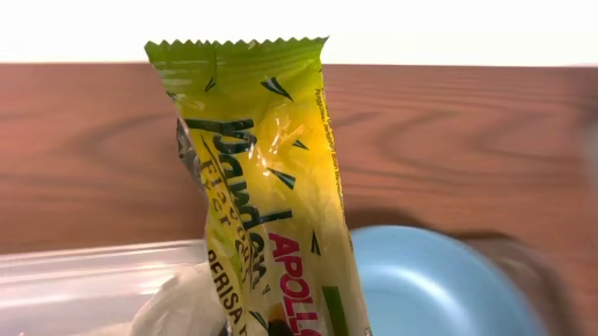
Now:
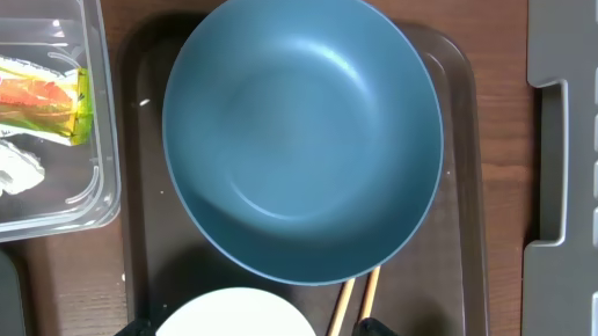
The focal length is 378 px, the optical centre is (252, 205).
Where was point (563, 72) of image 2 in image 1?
out of view
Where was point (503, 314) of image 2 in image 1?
out of view
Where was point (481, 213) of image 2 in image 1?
out of view
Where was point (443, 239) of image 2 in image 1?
out of view
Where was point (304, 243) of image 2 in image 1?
out of view
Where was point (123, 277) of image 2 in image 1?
out of view
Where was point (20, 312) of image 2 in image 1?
out of view
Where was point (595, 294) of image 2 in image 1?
out of view
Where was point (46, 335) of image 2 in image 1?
out of view
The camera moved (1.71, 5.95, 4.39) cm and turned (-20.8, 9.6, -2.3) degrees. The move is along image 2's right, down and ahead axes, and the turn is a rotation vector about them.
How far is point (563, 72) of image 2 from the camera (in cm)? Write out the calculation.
In image 1: out of view, so can't triangulate
Depth by eye ~ 33.4 cm
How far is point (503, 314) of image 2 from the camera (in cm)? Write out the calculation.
In image 1: out of view, so can't triangulate
Depth by eye ~ 35.3 cm
